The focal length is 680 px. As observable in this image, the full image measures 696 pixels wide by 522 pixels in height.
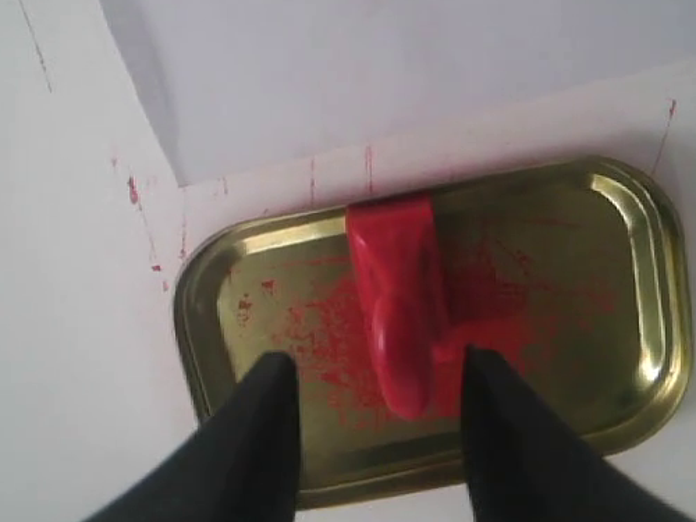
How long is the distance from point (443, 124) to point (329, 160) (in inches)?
1.22

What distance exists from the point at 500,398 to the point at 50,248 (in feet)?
0.427

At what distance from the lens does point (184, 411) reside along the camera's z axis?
199 mm

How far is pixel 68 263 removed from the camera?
187 mm

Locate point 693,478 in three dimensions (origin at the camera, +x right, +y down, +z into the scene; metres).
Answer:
(0.100, 0.063, 0.202)

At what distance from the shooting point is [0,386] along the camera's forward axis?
0.647 feet

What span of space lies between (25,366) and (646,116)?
17.9 cm

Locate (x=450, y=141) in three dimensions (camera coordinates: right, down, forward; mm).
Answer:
(27, -31, 175)

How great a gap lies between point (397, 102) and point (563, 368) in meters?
0.086

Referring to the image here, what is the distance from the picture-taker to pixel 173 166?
0.586ft

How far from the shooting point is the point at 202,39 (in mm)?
169

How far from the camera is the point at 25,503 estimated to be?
0.208m

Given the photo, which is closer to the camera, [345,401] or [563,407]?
[563,407]

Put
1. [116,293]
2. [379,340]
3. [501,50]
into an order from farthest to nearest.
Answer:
[116,293] > [501,50] > [379,340]

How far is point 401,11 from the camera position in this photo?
16.6 centimetres

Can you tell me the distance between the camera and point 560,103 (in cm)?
17.2

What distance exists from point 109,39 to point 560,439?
14.1cm

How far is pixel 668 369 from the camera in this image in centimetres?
18.8

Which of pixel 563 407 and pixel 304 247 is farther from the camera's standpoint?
pixel 304 247

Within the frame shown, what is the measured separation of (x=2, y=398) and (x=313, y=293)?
9.3 cm

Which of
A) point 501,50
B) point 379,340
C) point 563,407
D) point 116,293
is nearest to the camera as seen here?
point 563,407

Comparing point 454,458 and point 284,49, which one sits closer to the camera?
point 284,49

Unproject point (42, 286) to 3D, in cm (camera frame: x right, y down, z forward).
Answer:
(-8.2, 0.6, 18.9)
